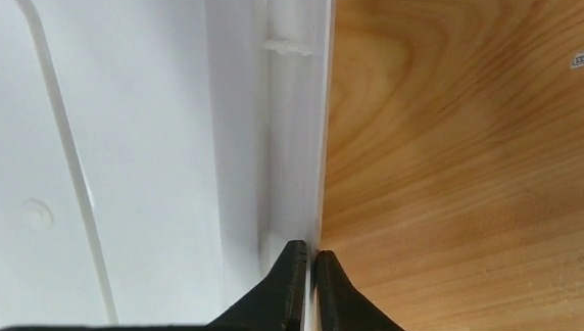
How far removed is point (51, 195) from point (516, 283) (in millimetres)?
178

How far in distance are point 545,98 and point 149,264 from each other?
153mm

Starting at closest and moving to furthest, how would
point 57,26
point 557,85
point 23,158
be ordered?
point 557,85 → point 57,26 → point 23,158

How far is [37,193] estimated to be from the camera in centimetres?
17.4

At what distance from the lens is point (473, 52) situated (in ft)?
0.40

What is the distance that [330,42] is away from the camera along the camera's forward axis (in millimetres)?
127

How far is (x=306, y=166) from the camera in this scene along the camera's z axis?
143mm

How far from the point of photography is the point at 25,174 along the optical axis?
17.1cm

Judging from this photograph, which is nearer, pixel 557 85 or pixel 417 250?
pixel 557 85

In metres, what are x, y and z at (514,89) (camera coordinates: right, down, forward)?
(0.064, -0.022, 0.125)

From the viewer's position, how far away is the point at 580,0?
0.11 meters

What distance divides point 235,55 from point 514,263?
0.12 m

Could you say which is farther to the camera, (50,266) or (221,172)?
(50,266)

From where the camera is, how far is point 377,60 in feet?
0.42

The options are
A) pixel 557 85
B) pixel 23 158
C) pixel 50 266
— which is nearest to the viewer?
pixel 557 85

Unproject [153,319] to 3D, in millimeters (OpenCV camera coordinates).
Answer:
(-61, 68, 193)

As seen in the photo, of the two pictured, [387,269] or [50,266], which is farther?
[50,266]

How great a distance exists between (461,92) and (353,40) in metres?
0.04

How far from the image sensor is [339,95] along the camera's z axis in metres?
0.14

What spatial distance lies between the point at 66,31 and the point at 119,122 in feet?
0.10

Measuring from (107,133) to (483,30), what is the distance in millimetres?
124

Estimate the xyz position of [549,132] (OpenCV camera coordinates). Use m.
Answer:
(0.077, -0.010, 0.128)

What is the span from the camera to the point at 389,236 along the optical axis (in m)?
0.15
